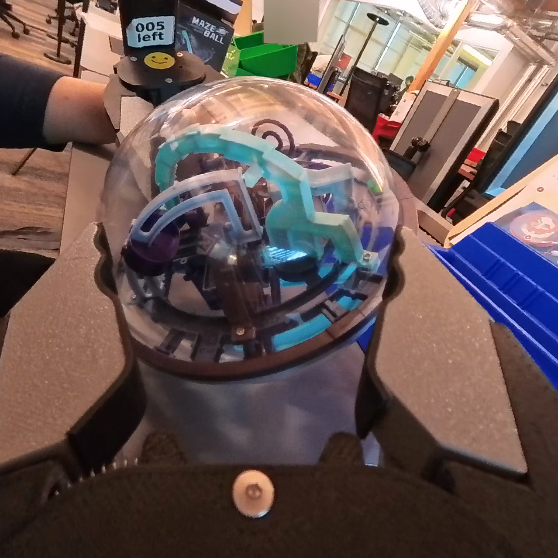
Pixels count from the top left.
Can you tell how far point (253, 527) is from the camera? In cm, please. 4.9
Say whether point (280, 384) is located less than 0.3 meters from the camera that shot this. Yes.
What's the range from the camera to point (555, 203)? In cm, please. 42.7
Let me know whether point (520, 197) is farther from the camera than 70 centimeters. No.
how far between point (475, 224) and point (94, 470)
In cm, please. 50.3
